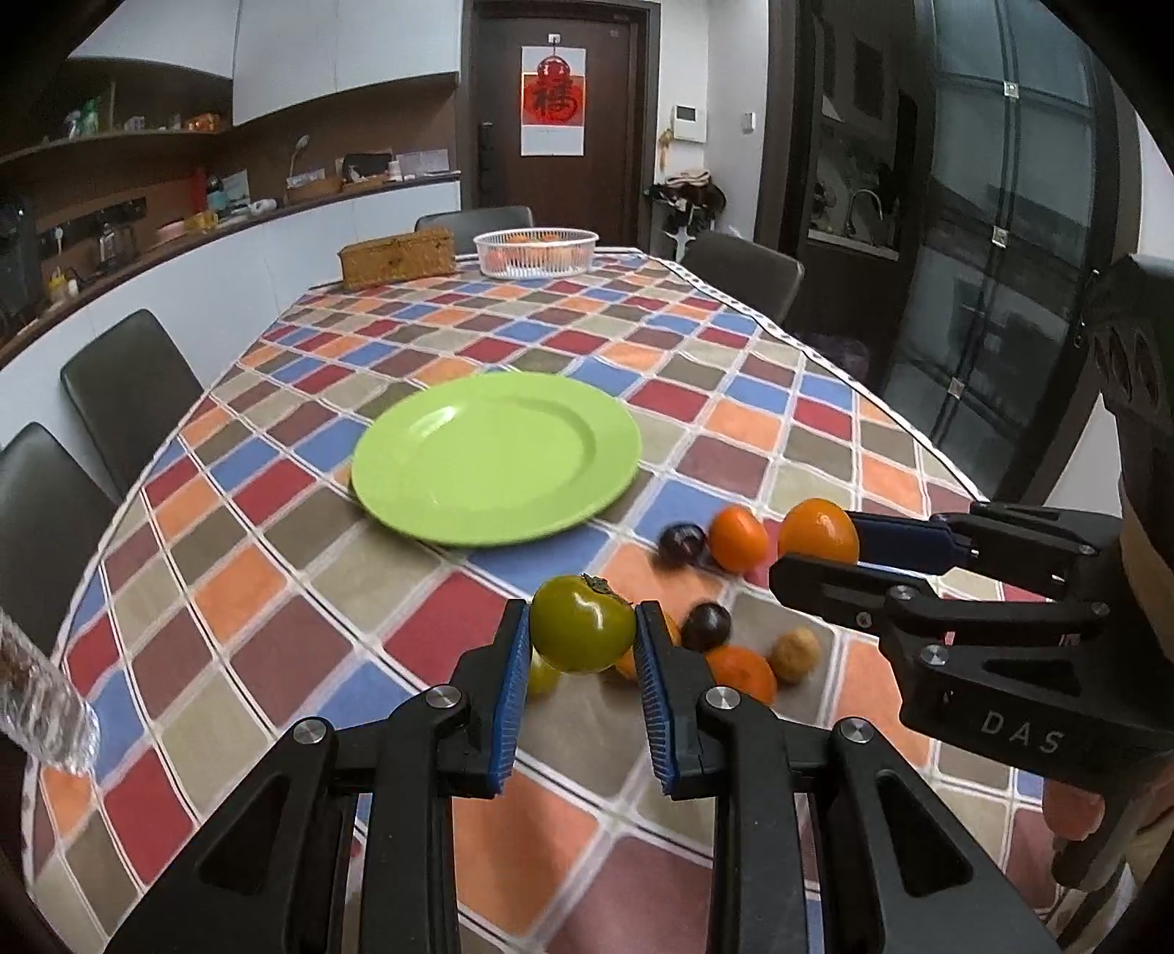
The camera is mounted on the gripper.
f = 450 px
Should a planner that only sees the left half of the picture be able to grasp the small orange fruit located at x=817, y=528?
No

Asked to hand over the left-hand one of the two as seen in the picture, which would you give, the small orange fruit located at x=817, y=528 or the green fruit located at x=580, y=627?
The green fruit

